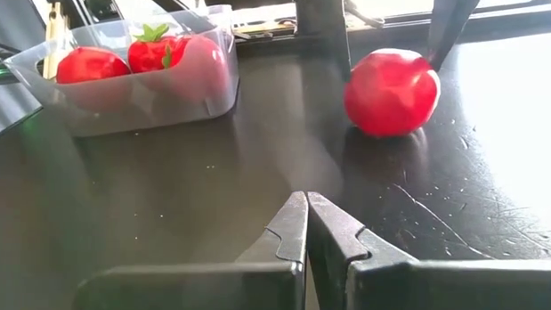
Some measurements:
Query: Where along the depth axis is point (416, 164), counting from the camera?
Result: Approx. 7.8 inches
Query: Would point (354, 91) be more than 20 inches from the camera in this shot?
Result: No
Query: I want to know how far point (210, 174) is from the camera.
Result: Approx. 8.8 inches
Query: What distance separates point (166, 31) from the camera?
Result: Approx. 13.0 inches
